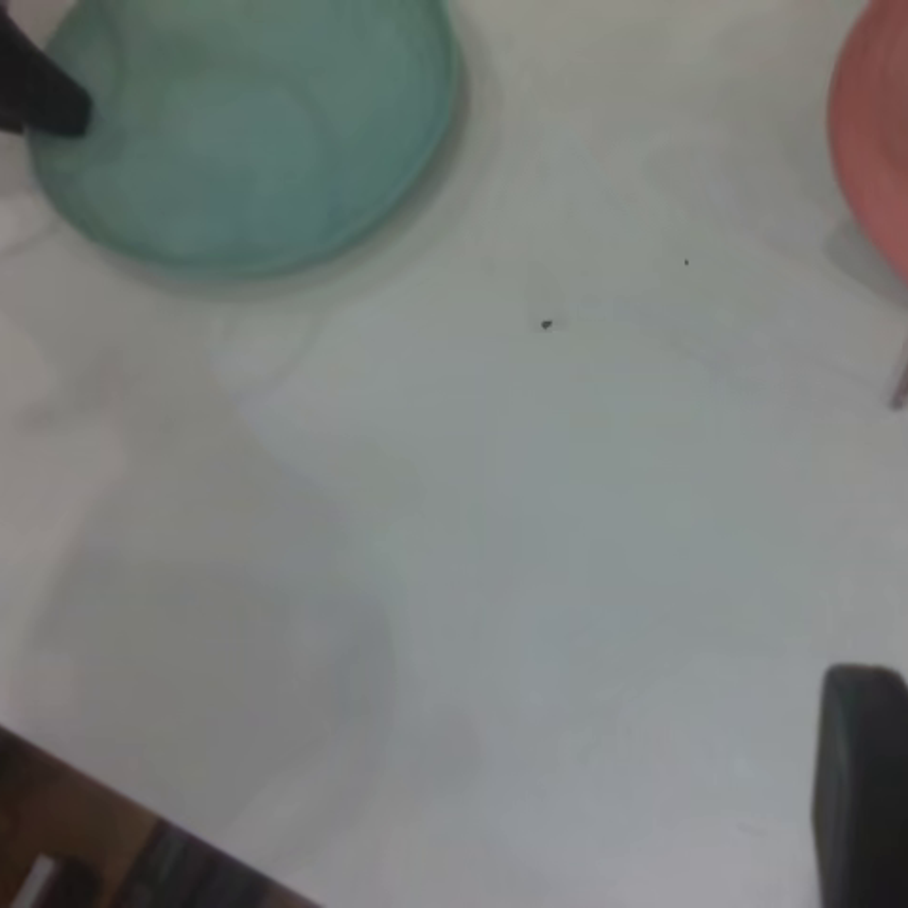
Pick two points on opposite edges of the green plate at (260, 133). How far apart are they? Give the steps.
Real span ≈ 20.4 cm
Edges: (33, 139), (439, 139)
Apparent span = 439 − 33 = 406 px
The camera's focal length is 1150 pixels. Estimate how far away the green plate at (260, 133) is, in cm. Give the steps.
Distance from the camera = focal length × real span / apparent span = 1150 × 20.4 / 406 = 57.8 cm
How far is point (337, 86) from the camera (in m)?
0.564
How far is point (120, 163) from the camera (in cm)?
56.5
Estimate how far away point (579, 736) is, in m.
0.429
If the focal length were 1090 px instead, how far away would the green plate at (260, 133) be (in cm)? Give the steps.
Distance from the camera = focal length × real span / apparent span = 1090 × 20.4 / 406 = 54.8 cm
